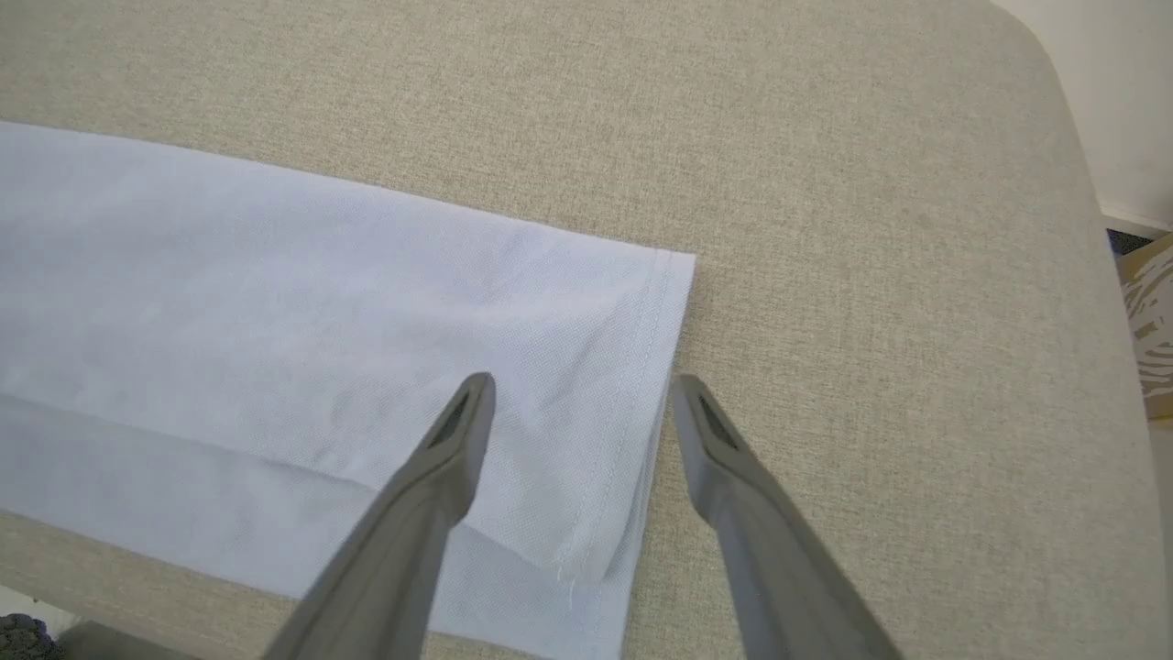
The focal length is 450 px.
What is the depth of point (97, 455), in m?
0.18
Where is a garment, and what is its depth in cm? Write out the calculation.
Location: (258, 308)
Edges: (265, 589), (353, 183)
Span in pixels = sqrt((353 - 265)**2 + (589 - 183)**2) = 415 px
Actual span ~ 17.3 cm
Distance from the camera = focal length * actual span / span in pixels = 450 * 17.3 / 415 = 18.8 cm
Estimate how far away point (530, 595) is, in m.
0.17
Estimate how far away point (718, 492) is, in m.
0.08
